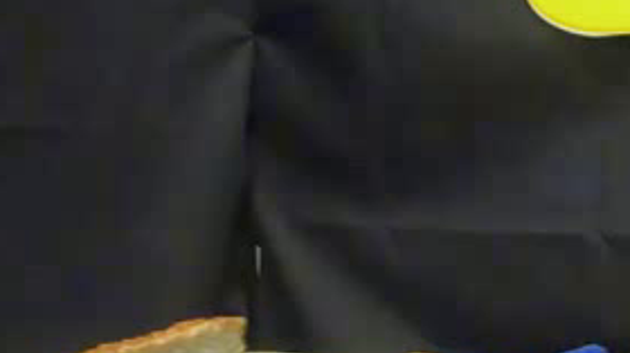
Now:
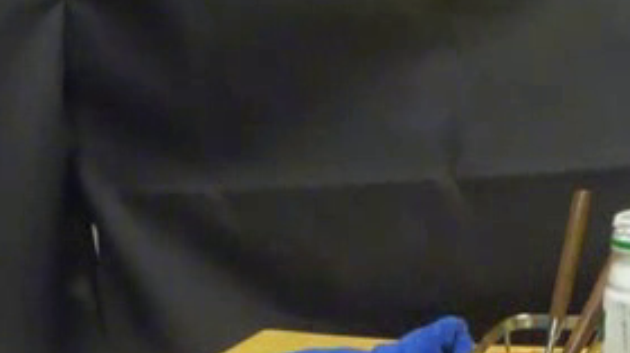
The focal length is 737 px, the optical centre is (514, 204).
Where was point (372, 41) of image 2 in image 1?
[535, 105]
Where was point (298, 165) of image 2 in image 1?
[462, 208]
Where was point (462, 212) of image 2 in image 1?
[607, 262]
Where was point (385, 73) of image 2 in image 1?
[551, 132]
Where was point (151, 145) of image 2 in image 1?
[325, 178]
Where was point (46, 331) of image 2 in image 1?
hidden
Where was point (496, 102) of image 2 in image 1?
out of view
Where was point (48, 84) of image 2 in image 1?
[231, 114]
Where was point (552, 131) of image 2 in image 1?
out of view
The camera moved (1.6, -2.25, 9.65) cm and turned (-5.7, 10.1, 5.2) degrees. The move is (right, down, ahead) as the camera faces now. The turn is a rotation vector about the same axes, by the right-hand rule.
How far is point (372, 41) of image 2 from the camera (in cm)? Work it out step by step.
Same point in image 1: (535, 105)
Lens distortion: too large to triangulate
Depth by eye ≈ 80.8 cm
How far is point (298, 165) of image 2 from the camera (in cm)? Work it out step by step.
Same point in image 1: (462, 208)
Lens distortion: too large to triangulate
Depth by eye ≈ 86.2 cm
